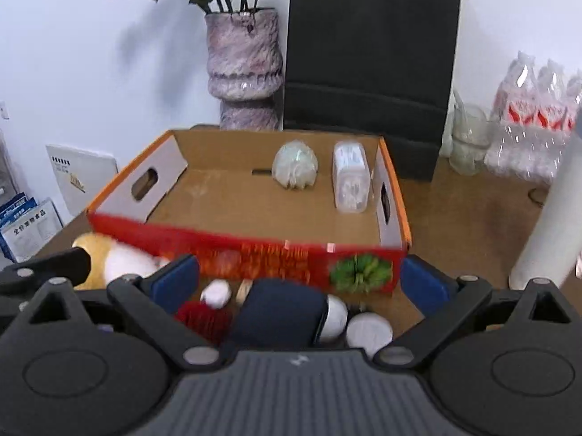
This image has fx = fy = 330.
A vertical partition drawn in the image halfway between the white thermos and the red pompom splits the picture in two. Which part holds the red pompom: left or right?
left
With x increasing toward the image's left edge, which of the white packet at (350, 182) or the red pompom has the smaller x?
the white packet
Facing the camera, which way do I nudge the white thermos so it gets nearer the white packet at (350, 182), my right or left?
right
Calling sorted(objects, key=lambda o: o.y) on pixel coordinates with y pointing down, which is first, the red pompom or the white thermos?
the white thermos
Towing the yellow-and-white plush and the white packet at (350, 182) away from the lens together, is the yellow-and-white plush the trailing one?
yes
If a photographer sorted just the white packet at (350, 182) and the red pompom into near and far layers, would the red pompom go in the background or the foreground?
the foreground
